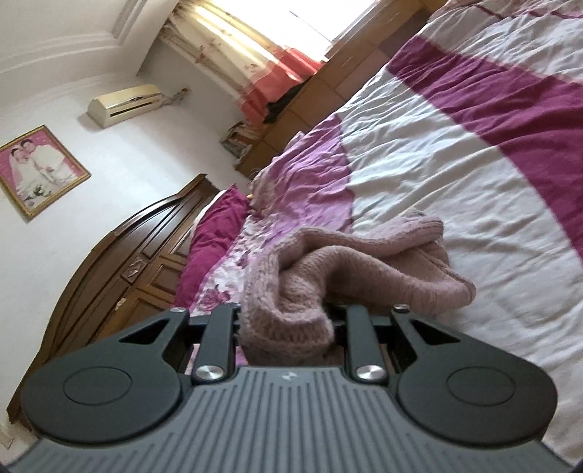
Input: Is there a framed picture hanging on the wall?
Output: Yes, there is.
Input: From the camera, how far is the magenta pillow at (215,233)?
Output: 125.4 cm.
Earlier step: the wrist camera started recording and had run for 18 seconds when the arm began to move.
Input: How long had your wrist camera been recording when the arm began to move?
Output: 18 seconds
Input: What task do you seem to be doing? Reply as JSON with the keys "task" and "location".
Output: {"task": "handling a soft pinkish cloth", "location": "at a bed"}
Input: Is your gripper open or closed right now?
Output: It looks closed around something soft, without being fully shut.
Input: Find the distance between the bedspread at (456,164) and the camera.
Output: 33.3 cm.
